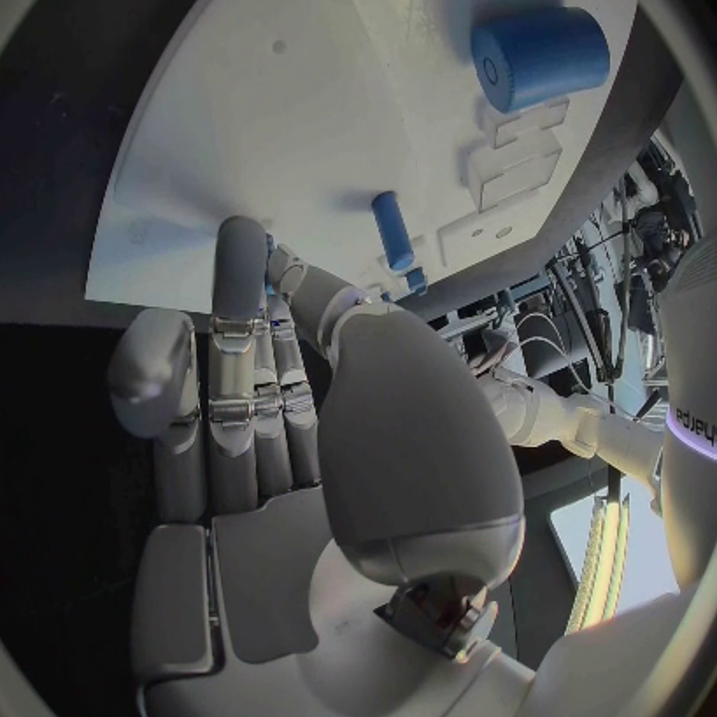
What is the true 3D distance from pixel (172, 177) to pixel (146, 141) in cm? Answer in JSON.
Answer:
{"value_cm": 2.2}
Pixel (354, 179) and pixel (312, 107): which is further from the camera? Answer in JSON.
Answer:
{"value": "pixel (354, 179)"}
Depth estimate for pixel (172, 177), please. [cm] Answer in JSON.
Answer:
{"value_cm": 7.4}
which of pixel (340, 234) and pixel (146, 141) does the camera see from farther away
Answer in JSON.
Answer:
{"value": "pixel (340, 234)"}
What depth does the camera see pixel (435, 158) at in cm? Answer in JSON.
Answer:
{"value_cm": 12.5}
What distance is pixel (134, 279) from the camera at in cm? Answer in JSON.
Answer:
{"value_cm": 11.3}
